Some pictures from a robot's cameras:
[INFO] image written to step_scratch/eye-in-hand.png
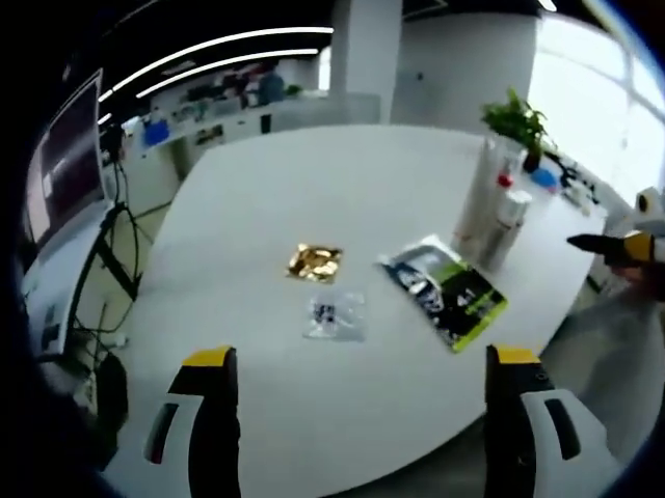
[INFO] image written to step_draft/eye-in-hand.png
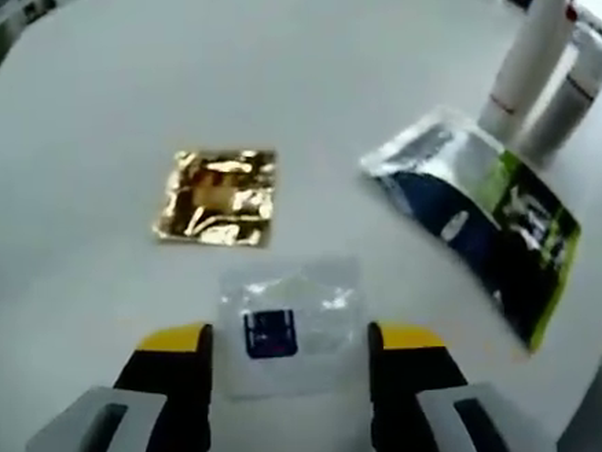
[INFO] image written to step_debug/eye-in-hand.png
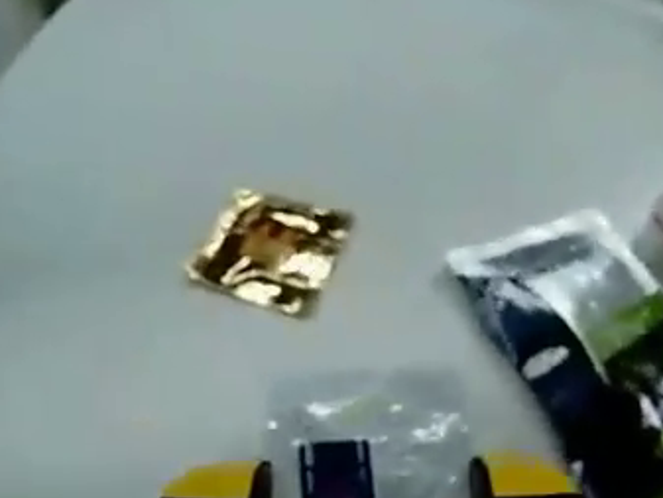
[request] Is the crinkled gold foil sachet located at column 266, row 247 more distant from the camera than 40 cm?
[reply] no
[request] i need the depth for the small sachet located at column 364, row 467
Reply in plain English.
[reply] The small sachet located at column 364, row 467 sits about 11.8 cm away.
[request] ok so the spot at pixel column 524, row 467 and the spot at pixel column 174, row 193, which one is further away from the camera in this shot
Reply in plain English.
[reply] the spot at pixel column 174, row 193
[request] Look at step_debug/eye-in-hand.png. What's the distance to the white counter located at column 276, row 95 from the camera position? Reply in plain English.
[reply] Roughly 28.5 cm.
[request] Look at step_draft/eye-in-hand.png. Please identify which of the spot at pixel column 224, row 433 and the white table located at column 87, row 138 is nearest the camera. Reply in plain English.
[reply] I'd say the spot at pixel column 224, row 433.
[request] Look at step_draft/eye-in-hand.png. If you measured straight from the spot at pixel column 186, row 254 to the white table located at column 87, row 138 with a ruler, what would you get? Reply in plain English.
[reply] Just about 14.2 cm.
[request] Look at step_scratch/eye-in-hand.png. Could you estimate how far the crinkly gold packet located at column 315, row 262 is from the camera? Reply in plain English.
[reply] Approximately 29.1 cm.
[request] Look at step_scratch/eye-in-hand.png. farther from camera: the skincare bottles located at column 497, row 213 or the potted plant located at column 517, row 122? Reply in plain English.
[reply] The potted plant is deeper.
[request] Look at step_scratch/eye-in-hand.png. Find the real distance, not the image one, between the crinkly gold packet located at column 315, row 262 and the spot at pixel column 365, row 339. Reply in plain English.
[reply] approx 12.6 cm
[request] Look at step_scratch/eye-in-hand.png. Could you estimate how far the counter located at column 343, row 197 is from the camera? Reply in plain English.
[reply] Depth: 41.7 cm.
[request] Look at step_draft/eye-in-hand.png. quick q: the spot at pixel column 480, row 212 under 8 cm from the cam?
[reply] no
